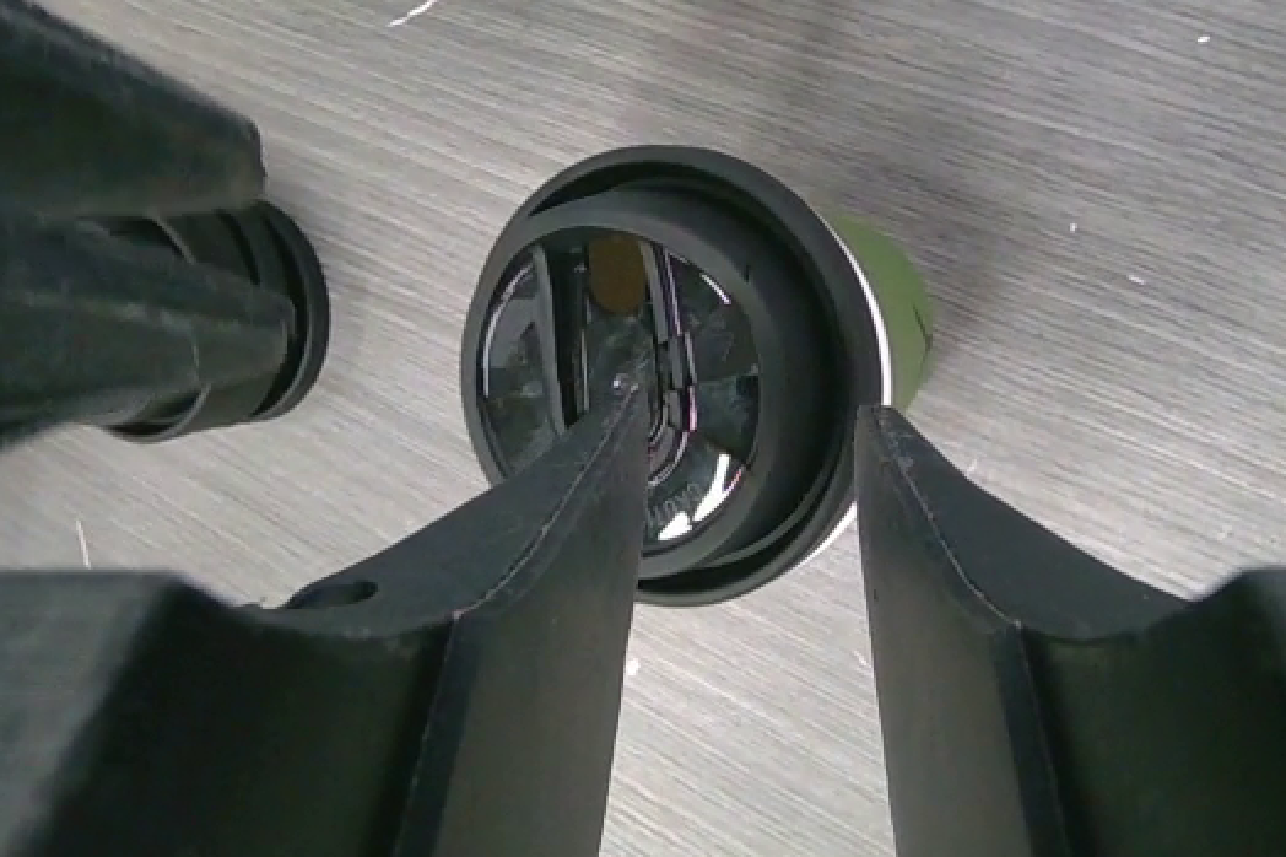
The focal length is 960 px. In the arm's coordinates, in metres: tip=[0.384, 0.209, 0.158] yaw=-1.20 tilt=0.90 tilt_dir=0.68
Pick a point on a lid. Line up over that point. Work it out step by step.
Lid: at (715, 303)
Spot straight below the gripper: (784, 415)
Error right in the image ≈ -0.013 m
Error up in the image ≈ 0.019 m
Image right, in the arm's axes = (cos(yaw), sin(yaw)) = (cos(-1.20), sin(-1.20)) = (0.362, -0.932)
Image up, in the arm's axes = (-sin(yaw), cos(yaw)) = (0.932, 0.362)
Move = error right · image right + error up · image up = -0.013 · (0.362, -0.932) + 0.019 · (0.932, 0.362) = (0.013, 0.019) m
Goal = tip + move = (0.384, 0.209) + (0.013, 0.019) = (0.397, 0.228) m
Length of the move = √(0.013² + 0.019²) = 0.023 m
Lined up already (within 0.02 m)? 0.023 ≥ 0.02, so no
